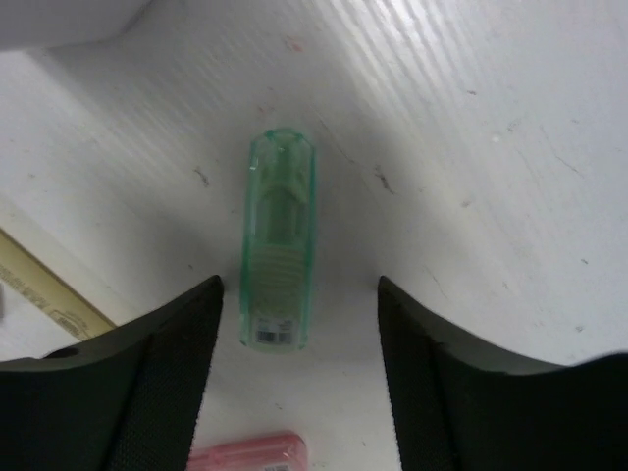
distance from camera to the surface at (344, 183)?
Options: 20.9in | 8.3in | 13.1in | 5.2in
5.2in
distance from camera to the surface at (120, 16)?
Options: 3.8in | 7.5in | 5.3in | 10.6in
3.8in
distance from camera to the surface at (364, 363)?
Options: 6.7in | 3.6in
6.7in
